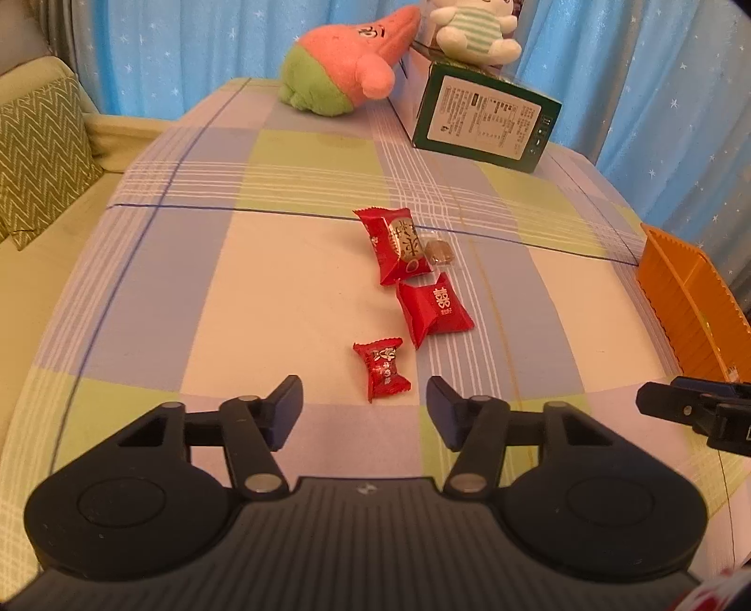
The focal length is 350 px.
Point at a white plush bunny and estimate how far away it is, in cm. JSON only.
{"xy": [470, 36], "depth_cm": 34.3}
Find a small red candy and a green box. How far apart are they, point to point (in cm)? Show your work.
Small red candy: pixel (379, 355), depth ≈ 21.0 cm
Green box: pixel (457, 109), depth ≈ 39.9 cm
Offset in the image plane ≈ 30.0 cm
Depth offset = 39.9 - 21.0 = 18.9 cm
Straight-line distance = sqrt(offset in the image plane^2 + depth offset^2) = sqrt(30.0^2 + 18.9^2) = 35.5 cm
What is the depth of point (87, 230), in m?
0.68
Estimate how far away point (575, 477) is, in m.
0.05
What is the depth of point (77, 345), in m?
0.18
